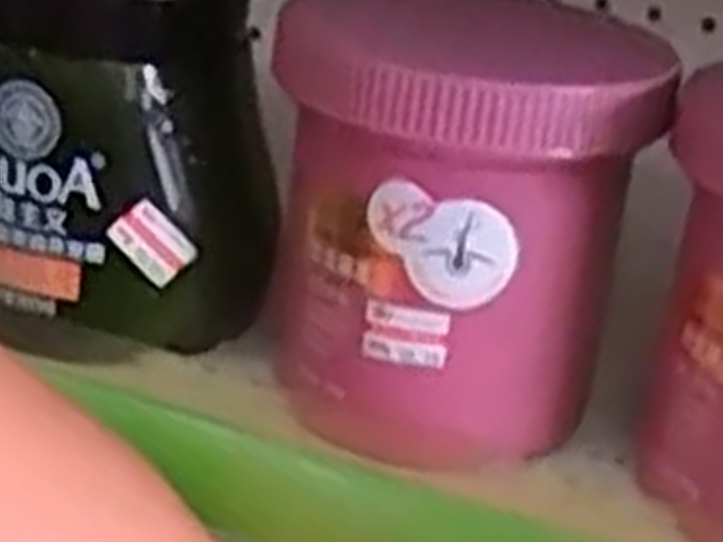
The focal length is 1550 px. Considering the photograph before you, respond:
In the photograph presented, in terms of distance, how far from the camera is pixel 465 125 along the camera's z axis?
0.390 metres

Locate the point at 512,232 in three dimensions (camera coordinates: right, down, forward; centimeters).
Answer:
(3.9, -1.0, 40.8)

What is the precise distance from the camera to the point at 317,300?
1.436 ft

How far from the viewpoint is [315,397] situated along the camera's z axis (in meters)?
0.449

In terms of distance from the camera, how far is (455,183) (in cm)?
40.3

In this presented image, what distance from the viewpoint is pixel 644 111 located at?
15.89 inches

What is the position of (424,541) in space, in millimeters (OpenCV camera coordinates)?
(17, 73, 415)

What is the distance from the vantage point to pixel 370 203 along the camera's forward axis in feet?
1.358

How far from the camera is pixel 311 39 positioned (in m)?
0.411

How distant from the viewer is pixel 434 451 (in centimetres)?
43.8

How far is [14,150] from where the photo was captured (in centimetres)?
45.2

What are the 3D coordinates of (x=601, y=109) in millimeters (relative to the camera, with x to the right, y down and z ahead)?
(61, -41, 397)
